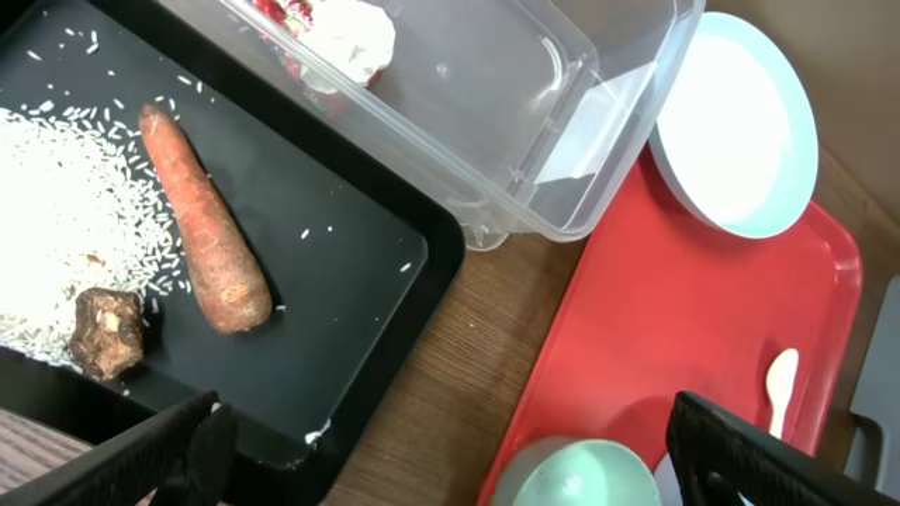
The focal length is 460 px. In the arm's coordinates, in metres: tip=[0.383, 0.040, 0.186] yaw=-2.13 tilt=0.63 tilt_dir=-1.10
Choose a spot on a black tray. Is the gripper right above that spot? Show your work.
Black tray: at (352, 253)
Spot straight below the gripper: (337, 330)
Offset right in the picture ≈ 0.008 m
Offset up in the picture ≈ 0.047 m
Picture right, in the arm's axes = (cos(yaw), sin(yaw)) = (cos(-2.13), sin(-2.13)) = (-0.531, -0.848)
Picture up, in the arm's axes = (-sin(yaw), cos(yaw)) = (0.848, -0.531)
Move = offset right × picture right + offset up × picture up = 0.008 × (-0.531, -0.848) + 0.047 × (0.848, -0.531) = (0.036, -0.032) m
Goal = tip + move = (0.383, 0.040) + (0.036, -0.032) = (0.419, 0.008) m
Distance to move = √(0.036² + (-0.032)²) = 0.048 m
Lined up (within 0.02 m)? 0.048 ≥ 0.02, so no
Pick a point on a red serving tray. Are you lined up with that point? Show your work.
Red serving tray: at (675, 323)
Spot straight below the gripper: (337, 330)
Offset right in the picture ≈ 0.272 m
Offset up in the picture ≈ -0.002 m
Picture right, in the arm's axes = (cos(yaw), sin(yaw)) = (cos(-2.13), sin(-2.13)) = (-0.531, -0.848)
Picture up, in the arm's axes = (-sin(yaw), cos(yaw)) = (0.848, -0.531)
Move = offset right × picture right + offset up × picture up = 0.272 × (-0.531, -0.848) + (-0.002) × (0.848, -0.531) = (-0.146, -0.230) m
Goal = tip + move = (0.383, 0.040) + (-0.146, -0.230) = (0.237, -0.190) m
Distance to move = √((-0.146)² + (-0.230)²) = 0.272 m
Lined up (within 0.02 m)? 0.272 ≥ 0.02, so no
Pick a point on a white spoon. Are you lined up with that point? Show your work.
White spoon: at (779, 387)
Spot straight below the gripper: (337, 330)
Offset right in the picture ≈ 0.381 m
Offset up in the picture ≈ -0.060 m
Picture right, in the arm's axes = (cos(yaw), sin(yaw)) = (cos(-2.13), sin(-2.13)) = (-0.531, -0.848)
Picture up, in the arm's axes = (-sin(yaw), cos(yaw)) = (0.848, -0.531)
Move = offset right × picture right + offset up × picture up = 0.381 × (-0.531, -0.848) + (-0.060) × (0.848, -0.531) = (-0.253, -0.291) m
Goal = tip + move = (0.383, 0.040) + (-0.253, -0.291) = (0.130, -0.251) m
Distance to move = √((-0.253)² + (-0.291)²) = 0.386 m
Lined up (within 0.02 m)? 0.386 ≥ 0.02, so no
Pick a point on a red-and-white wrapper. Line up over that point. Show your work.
Red-and-white wrapper: at (338, 34)
Spot straight below the gripper: (337, 330)
Offset right in the picture ≈ -0.009 m
Offset up in the picture ≈ 0.158 m
Picture right, in the arm's axes = (cos(yaw), sin(yaw)) = (cos(-2.13), sin(-2.13)) = (-0.531, -0.848)
Picture up, in the arm's axes = (-sin(yaw), cos(yaw)) = (0.848, -0.531)
Move = offset right × picture right + offset up × picture up = -0.009 × (-0.531, -0.848) + 0.158 × (0.848, -0.531) = (0.139, -0.076) m
Goal = tip + move = (0.383, 0.040) + (0.139, -0.076) = (0.522, -0.036) m
Distance to move = √(0.139² + (-0.076)²) = 0.158 m
Lined up before the move (within 0.02 m)? 0.158 ≥ 0.02, so no
